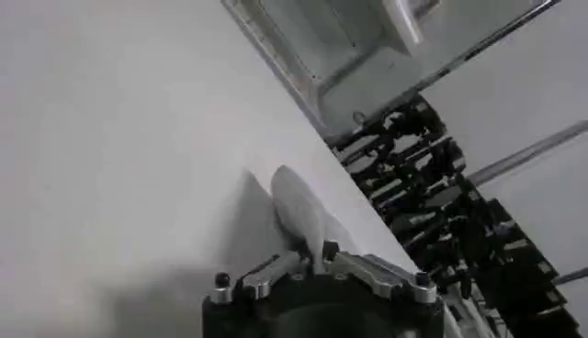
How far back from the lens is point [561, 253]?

About 7.1 ft

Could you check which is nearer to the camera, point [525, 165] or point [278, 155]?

Point [278, 155]

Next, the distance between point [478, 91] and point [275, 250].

About 5.5 ft

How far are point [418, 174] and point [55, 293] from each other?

About 4.3 ft

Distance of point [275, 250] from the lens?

About 0.8 ft

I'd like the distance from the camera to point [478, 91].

About 5.0 ft

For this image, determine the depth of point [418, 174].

About 4.2 ft

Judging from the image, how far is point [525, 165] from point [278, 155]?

About 6.5 ft

